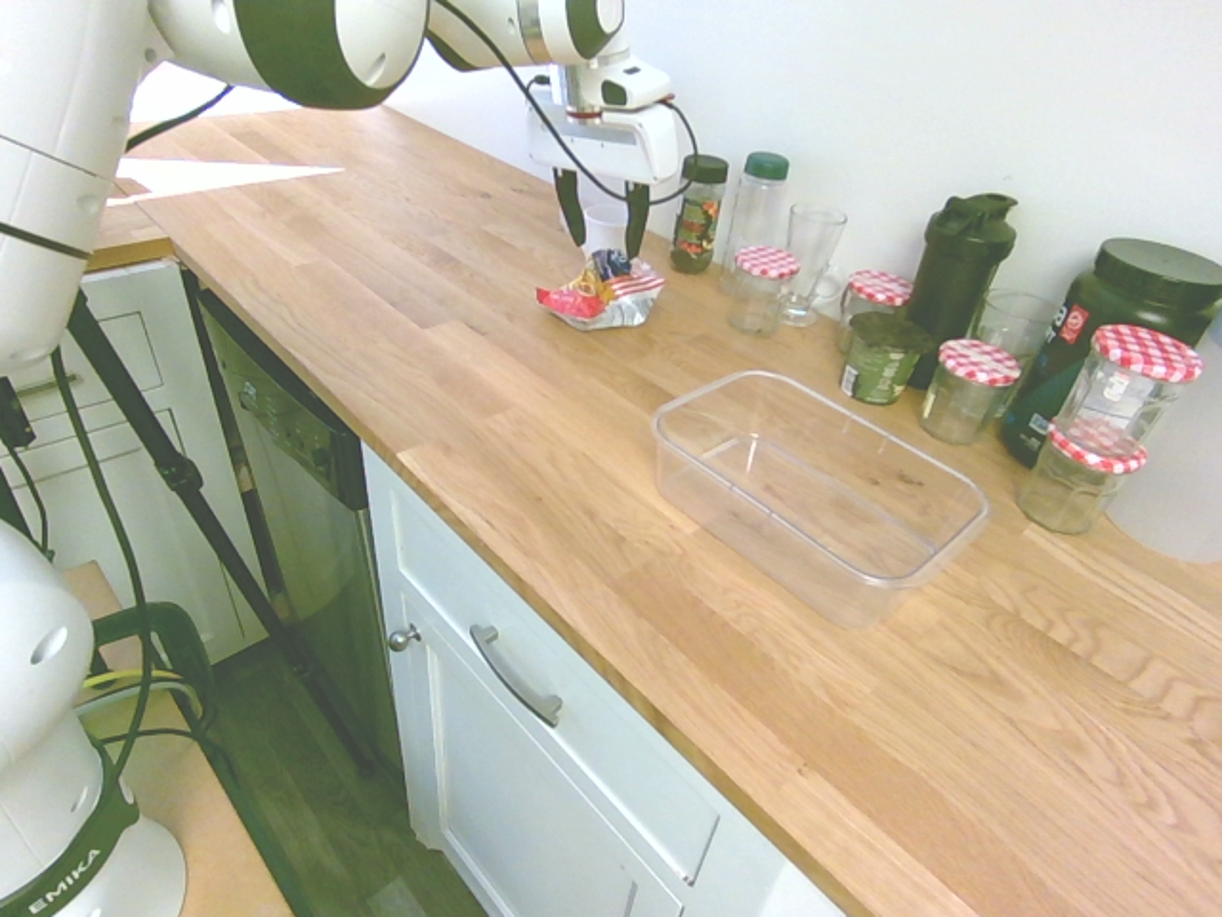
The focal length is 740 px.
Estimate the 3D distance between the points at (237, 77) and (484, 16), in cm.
38.1
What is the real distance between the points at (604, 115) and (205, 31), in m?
0.512
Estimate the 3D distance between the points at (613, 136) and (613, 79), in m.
0.065
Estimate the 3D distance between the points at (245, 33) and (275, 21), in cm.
1.8
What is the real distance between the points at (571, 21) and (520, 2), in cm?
4.8
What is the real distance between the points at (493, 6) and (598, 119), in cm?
17.3
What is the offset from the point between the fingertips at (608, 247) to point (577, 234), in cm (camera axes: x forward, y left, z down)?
0.9, 3.8, -1.9
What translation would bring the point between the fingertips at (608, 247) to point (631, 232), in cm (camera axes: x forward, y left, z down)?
-5.3, -2.7, -0.3
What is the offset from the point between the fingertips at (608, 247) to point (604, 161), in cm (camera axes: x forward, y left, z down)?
-9.2, 0.4, -7.0
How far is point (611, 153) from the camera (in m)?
0.811
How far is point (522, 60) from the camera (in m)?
0.696
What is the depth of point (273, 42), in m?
0.319
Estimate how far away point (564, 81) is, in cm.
76.8
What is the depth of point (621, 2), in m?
0.695
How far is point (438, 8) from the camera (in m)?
0.635
